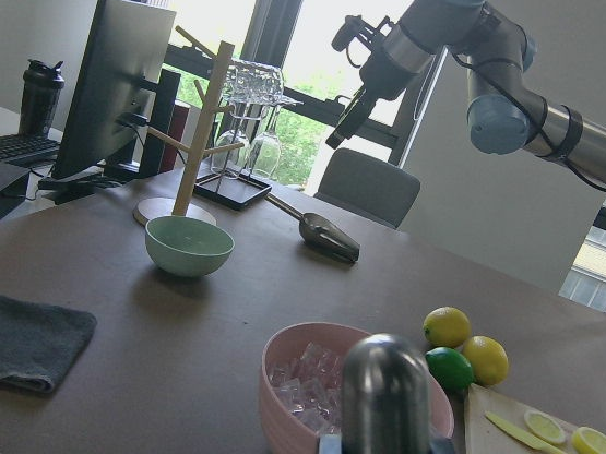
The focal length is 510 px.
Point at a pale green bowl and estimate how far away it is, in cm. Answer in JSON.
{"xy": [176, 238], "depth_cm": 81.6}
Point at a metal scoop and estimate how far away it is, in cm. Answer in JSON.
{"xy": [321, 235], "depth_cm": 104.7}
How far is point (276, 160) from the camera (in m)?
1.253
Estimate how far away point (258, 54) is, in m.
2.707
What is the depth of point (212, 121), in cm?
89.5
